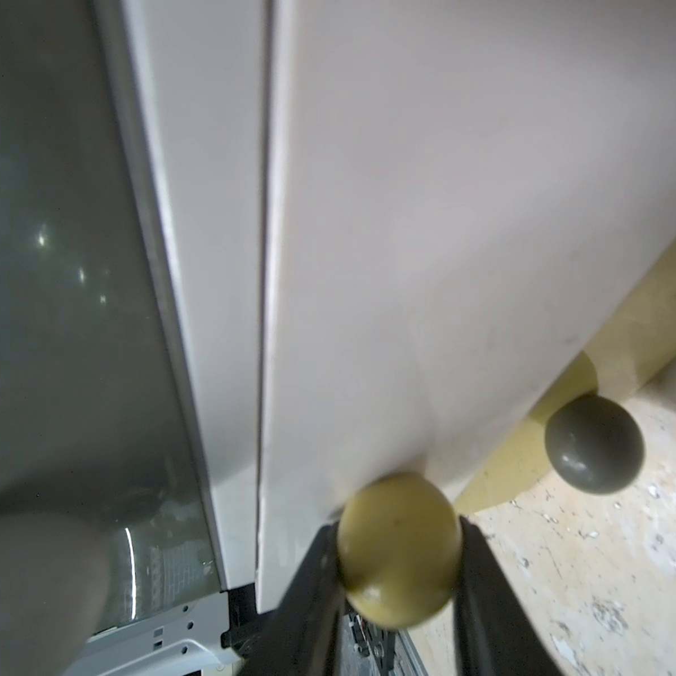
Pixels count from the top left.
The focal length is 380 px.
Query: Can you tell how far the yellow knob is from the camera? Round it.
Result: About 8 cm.
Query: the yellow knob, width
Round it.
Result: Maybe 3 cm.
